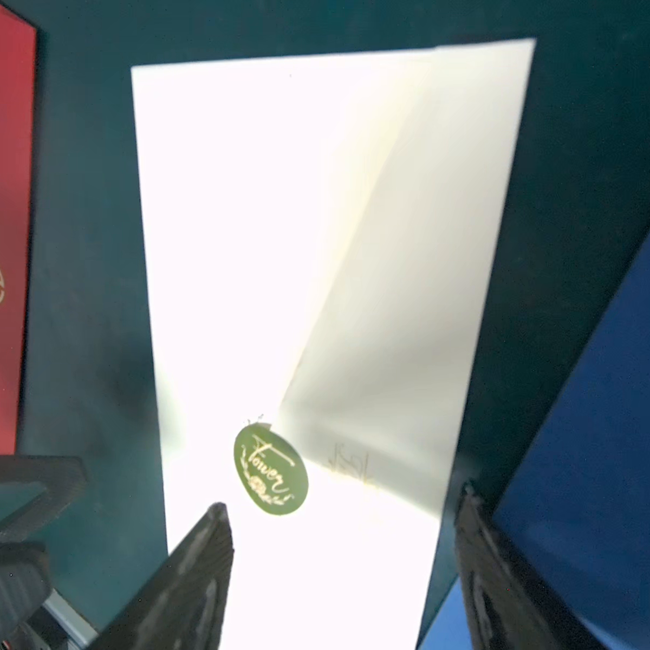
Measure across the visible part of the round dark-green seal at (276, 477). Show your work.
True size ≈ 3.1 cm
Edge pixels: (240, 431), (298, 506)
Size in the image = sqrt((298 - 240)^2 + (506 - 431)^2) = 95 px
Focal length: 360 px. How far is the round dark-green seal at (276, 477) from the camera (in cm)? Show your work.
Depth = focal length * true size / size in the image = 360 * 3.1 / 95 = 11.7 cm
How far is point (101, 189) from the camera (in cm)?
12.9
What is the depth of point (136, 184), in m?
0.12
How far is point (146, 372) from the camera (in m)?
0.14
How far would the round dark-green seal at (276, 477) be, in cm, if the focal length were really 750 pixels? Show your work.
Depth = focal length * true size / size in the image = 750 * 3.1 / 95 = 24.5 cm
